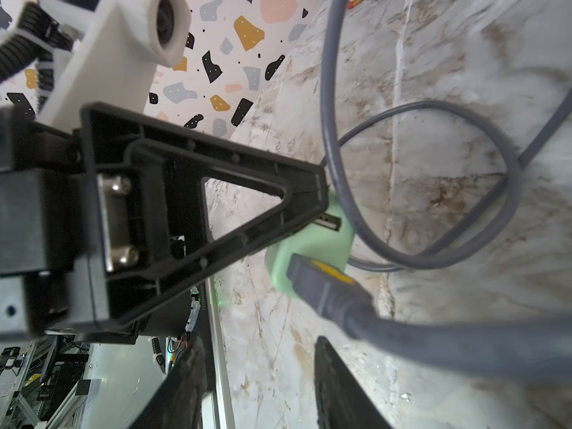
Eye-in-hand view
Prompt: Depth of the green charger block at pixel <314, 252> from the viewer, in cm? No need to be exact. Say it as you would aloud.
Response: nine centimetres

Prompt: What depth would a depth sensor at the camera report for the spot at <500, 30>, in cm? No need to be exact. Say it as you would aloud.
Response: eighteen centimetres

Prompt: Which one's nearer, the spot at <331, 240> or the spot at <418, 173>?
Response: the spot at <331, 240>

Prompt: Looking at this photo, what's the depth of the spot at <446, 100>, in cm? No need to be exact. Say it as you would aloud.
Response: nineteen centimetres

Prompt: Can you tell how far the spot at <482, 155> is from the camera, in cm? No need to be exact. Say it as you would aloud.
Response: sixteen centimetres

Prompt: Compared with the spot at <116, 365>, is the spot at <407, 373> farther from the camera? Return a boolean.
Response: false

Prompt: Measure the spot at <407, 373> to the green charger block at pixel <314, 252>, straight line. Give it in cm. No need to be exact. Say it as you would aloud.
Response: eleven centimetres

